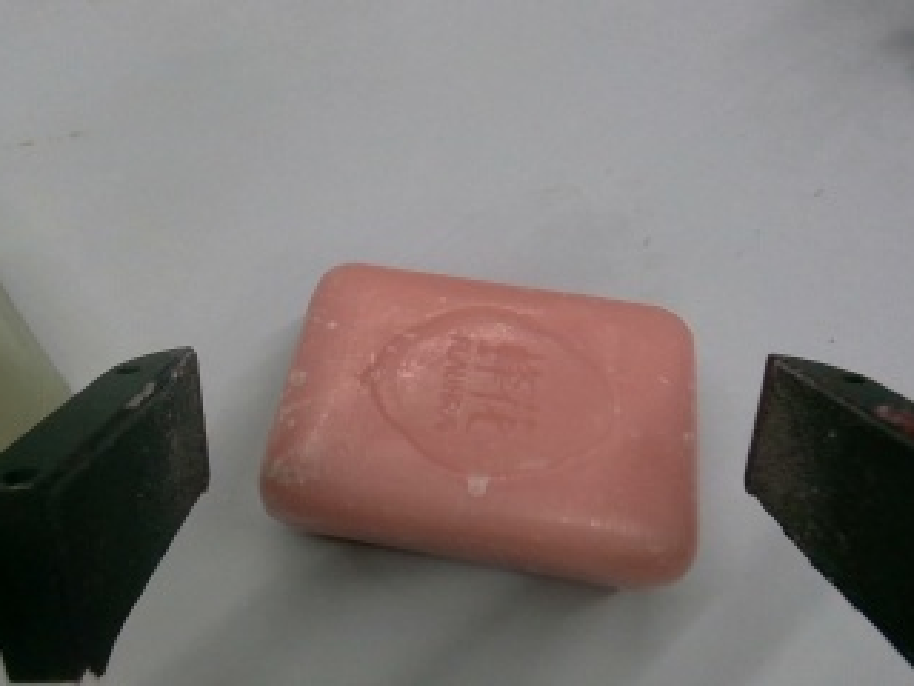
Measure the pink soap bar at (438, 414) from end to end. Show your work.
True span ≈ 7.2 cm
Opposite edges: (287, 389), (693, 456)
Span in pixels = sqrt((693 - 287)^2 + (456 - 389)^2) = 411 px
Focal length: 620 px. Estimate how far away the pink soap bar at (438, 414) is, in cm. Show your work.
Depth = focal length * true span / span in pixels = 620 * 7.2 / 411 = 10.9 cm
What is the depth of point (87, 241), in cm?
16.3
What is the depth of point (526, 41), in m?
0.202
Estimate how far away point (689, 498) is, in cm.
10.5
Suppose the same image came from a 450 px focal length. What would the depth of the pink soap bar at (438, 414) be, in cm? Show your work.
Depth = focal length * true span / span in pixels = 450 * 7.2 / 411 = 7.9 cm
